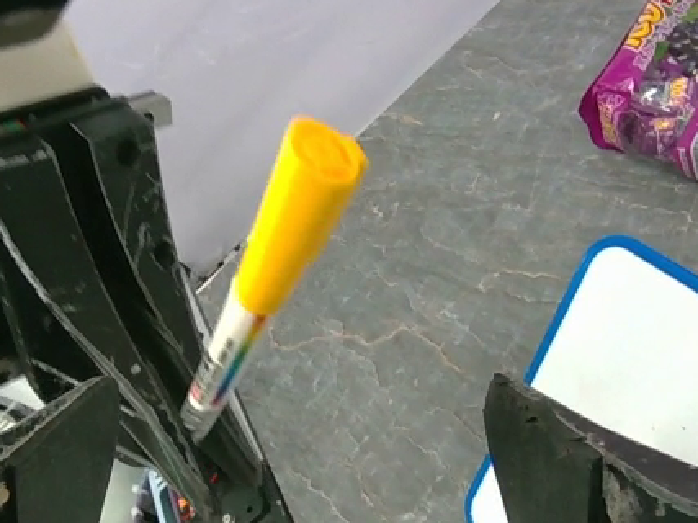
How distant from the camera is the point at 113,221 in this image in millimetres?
185

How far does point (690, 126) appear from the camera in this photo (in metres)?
0.451

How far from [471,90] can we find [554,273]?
0.886ft

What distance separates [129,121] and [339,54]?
632 mm

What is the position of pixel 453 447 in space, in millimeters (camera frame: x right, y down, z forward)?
(77, 137, 467)

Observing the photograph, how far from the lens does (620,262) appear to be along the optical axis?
1.045 feet

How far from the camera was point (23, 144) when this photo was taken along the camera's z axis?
0.169 meters

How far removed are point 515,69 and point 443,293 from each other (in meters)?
0.266

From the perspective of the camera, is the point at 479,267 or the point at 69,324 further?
the point at 479,267

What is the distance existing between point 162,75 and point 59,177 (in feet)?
1.908

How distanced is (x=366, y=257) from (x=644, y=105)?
0.902 feet

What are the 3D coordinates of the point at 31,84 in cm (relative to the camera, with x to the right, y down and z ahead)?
(-9.0, -5.0, 18.0)

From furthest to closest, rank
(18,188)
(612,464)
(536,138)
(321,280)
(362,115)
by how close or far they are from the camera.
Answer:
(362,115) → (321,280) → (536,138) → (18,188) → (612,464)

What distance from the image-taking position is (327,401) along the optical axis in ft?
1.841

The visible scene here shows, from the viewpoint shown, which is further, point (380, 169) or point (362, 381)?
point (380, 169)

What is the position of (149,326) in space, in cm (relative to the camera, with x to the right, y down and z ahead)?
(-6.3, 2.0, 19.7)

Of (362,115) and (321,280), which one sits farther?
(362,115)

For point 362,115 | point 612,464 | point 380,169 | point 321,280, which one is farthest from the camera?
point 362,115

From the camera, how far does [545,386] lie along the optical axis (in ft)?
1.165

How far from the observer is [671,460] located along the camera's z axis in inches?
3.79

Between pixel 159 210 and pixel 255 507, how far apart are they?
401mm

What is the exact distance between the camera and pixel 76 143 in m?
0.181

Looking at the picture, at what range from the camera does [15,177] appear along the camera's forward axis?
6.44 inches
